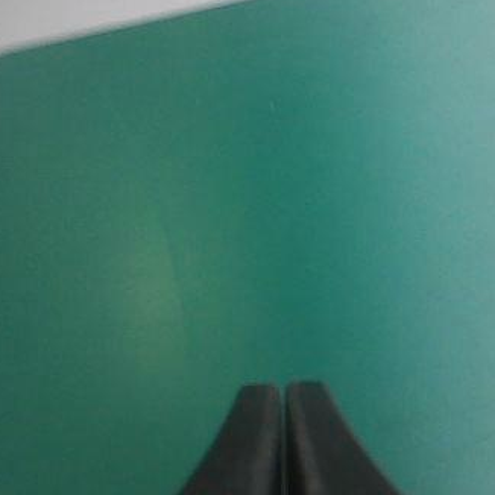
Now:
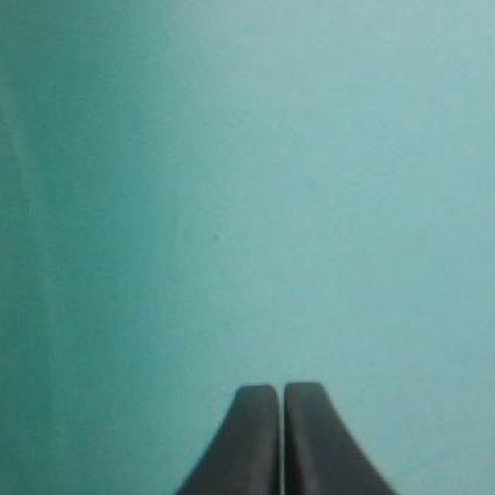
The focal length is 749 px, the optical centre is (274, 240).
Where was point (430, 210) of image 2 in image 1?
[490, 207]
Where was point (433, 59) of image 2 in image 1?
[489, 74]
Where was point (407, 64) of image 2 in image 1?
[464, 84]
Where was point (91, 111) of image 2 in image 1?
[209, 181]
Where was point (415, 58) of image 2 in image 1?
[471, 77]
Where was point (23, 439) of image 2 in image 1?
[175, 427]
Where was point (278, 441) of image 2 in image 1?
on the gripper
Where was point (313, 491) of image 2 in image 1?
on the gripper
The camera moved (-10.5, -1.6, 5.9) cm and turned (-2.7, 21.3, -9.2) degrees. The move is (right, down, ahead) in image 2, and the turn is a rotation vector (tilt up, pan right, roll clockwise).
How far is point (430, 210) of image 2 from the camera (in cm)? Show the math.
In image 1: (490, 207)
Lens distortion: small
Corrected for the turn = (490, 207) rotated by (2.7, -21.3, 9.2) degrees = (212, 185)
Parallax in x = 212 - 430 = -218 px
Pixels from centre = 212 - 274 = -62 px
Depth = (focal length * move right - pixels from centre * move ahead) / parallax = (749 * (-10.5) - (-62) * 5.9) / (-218) = (-7864.5 - (-365.8)) / (-218) = -7498.7 / (-218) = 34.4 cm
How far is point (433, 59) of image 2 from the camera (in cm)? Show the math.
In image 1: (489, 74)
Lens distortion: small
Corrected for the turn = (489, 74) rotated by (2.7, -21.3, 9.2) degrees = (232, 57)
Parallax in x = 232 - 433 = -201 px
Pixels from centre = 232 - 274 = -42 px
Depth = (focal length * move right - pixels from centre * move ahead) / parallax = (749 * (-10.5) - (-42) * 5.9) / (-201) = (-7864.5 - (-247.8)) / (-201) = -7616.7 / (-201) = 37.9 cm
